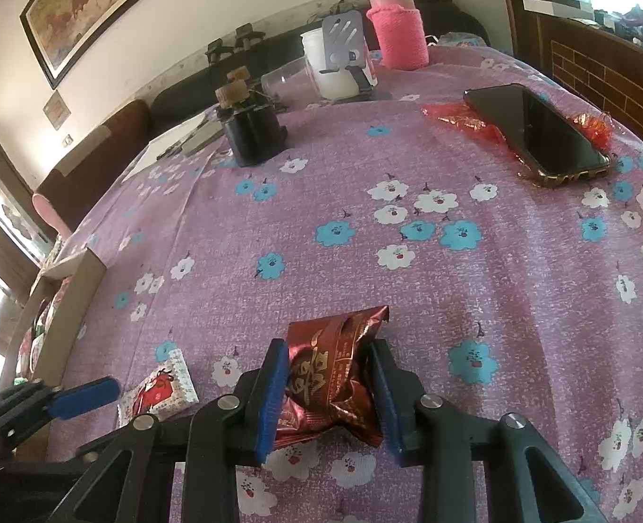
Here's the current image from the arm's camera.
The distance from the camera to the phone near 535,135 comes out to 16.7 centimetres.
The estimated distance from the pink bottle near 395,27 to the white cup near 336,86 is 15.1 centimetres.
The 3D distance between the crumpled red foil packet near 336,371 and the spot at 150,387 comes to 12.1 centimetres.
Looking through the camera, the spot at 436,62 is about 34.9 centimetres away.
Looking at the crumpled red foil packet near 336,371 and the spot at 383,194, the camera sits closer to the crumpled red foil packet near 336,371.
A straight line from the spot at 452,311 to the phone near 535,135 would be 16.8 centimetres long.
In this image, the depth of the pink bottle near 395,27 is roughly 31.6 centimetres.
